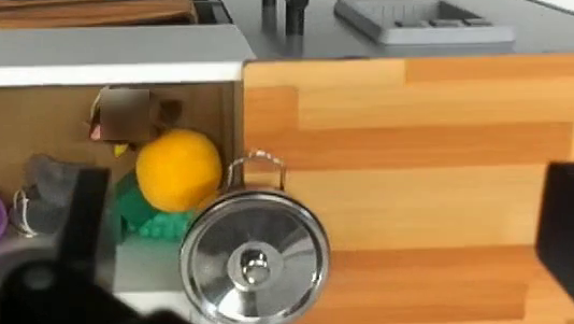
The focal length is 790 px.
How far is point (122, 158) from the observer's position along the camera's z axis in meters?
0.63

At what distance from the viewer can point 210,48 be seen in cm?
56.5

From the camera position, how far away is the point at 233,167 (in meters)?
0.55

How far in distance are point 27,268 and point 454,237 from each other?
494 millimetres

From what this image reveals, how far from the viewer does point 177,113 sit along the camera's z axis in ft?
1.98

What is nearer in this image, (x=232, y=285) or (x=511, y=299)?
(x=232, y=285)

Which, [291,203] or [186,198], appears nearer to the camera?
[291,203]

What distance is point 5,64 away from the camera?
1.686 feet

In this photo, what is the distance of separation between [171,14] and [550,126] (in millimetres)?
360

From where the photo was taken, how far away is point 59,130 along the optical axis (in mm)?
614

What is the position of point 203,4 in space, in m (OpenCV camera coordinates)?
(-0.087, -0.164, 0.811)

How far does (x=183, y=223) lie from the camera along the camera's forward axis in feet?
2.08

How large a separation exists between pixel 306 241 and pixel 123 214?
0.608 ft

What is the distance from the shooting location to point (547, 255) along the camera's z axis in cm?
16.8

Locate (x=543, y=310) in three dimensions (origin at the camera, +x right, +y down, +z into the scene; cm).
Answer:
(18.5, 10.7, 60.5)

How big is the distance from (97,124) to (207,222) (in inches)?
5.30

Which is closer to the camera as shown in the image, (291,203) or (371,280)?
(291,203)
